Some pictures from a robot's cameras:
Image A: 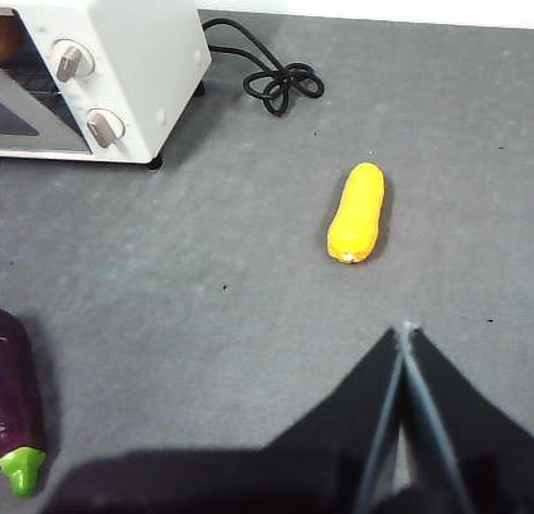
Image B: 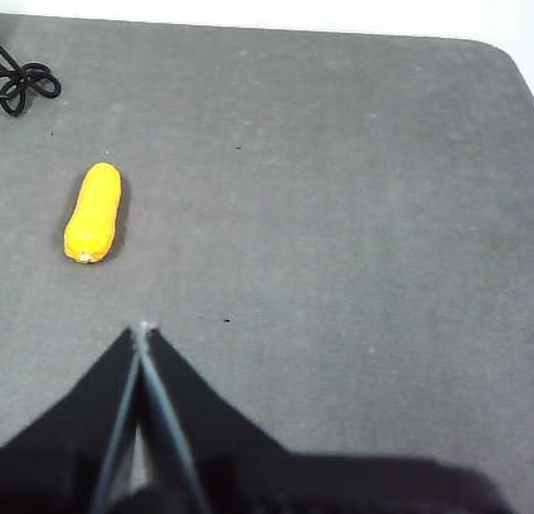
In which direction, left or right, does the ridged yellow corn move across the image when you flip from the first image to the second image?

left

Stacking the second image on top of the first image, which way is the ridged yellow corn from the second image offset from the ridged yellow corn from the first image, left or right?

left

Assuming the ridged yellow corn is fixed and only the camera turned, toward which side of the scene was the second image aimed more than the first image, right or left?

right

